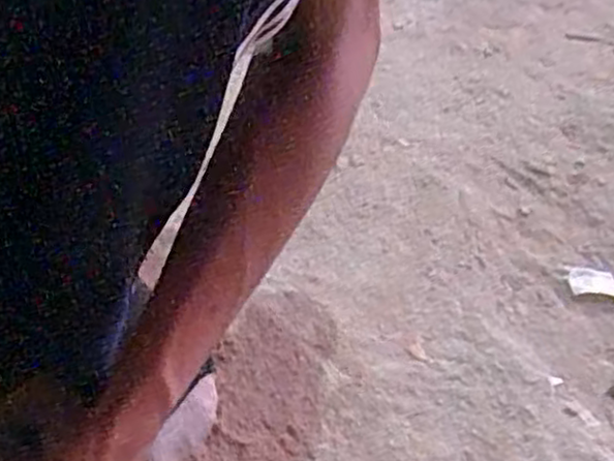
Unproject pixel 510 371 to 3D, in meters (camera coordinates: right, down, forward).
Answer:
(0.149, 0.107, 0.593)

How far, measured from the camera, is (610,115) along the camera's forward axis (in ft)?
3.02

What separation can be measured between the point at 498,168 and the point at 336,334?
11.46 inches

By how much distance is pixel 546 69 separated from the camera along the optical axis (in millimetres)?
943

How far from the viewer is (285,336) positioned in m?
0.58

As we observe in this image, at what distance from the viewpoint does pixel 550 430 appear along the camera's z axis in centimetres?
55.6

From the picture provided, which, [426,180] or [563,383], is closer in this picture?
[563,383]

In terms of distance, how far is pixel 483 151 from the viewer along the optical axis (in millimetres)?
804

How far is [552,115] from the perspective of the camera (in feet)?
2.90

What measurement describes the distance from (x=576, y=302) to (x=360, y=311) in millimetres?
192

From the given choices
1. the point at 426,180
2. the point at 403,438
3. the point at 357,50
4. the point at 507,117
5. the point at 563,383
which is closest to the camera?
the point at 357,50

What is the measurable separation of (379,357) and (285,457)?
11.9 cm

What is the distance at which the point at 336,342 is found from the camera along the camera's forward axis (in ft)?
1.91

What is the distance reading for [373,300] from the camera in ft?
2.05

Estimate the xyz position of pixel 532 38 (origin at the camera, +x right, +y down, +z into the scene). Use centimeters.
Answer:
(26.7, -22.8, 101.0)

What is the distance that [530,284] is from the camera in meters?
0.68

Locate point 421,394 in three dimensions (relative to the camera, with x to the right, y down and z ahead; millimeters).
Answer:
(80, 119, 561)

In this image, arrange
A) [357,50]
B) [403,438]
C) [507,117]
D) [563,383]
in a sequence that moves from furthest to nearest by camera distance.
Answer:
[507,117]
[563,383]
[403,438]
[357,50]

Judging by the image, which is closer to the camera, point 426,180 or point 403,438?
point 403,438

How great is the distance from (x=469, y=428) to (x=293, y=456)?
13.0 centimetres

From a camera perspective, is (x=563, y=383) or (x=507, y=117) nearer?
(x=563, y=383)

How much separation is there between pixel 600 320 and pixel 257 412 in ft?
1.05

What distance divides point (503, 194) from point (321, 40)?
1.357 ft
